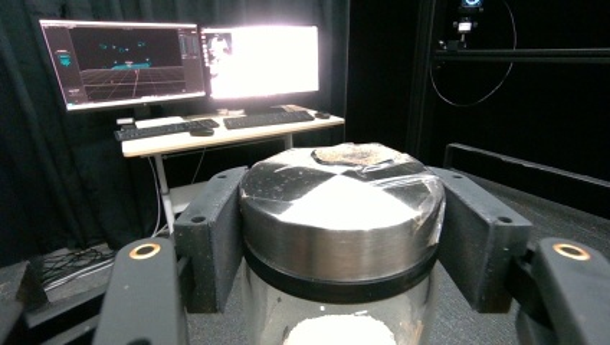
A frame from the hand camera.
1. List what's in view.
A clear jar with a metal lid, gripper jaws, two monitors, keyboards, a desk, cables and dark curtains are in view.
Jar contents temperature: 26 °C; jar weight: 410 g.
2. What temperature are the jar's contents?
26 °C
3. Give me the depth of the brushed-metal lid at <338, 209>. [m] Format: JSON
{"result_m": 0.07}
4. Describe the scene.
A gripper with dark jaws is around a clear jar with a shiny metal lid. Behind it, a desk holds two lit monitors and keyboards in front of dark curtains. Some cables lie on the floor to the left.
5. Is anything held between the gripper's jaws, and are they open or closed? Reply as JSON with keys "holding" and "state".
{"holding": true, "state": "closed on an object"}
